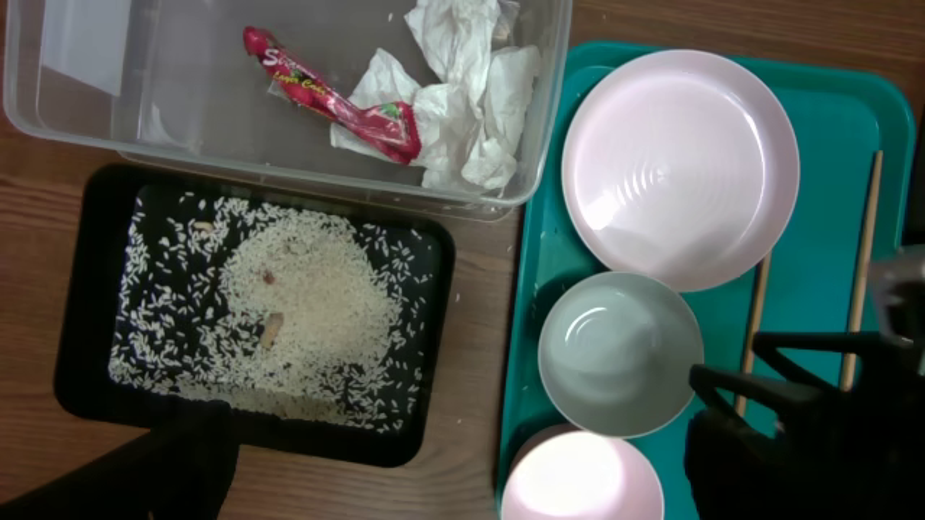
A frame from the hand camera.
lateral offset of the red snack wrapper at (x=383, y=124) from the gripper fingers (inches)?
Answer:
Left 2.3 in.
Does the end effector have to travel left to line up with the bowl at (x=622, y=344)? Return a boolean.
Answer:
False
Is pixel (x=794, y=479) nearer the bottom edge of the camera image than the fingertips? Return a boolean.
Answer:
True.
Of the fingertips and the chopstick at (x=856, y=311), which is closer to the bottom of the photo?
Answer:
The fingertips.
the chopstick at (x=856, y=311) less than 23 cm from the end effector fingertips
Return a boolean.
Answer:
False
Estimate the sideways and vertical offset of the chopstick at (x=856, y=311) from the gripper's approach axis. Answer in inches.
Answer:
Right 12.8 in / down 5.3 in.
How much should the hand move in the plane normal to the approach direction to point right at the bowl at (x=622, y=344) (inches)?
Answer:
Right 5.1 in / down 6.1 in.
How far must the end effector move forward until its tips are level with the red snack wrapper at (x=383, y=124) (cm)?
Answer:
28.1 cm.
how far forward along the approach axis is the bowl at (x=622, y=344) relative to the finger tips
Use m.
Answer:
0.241 m.
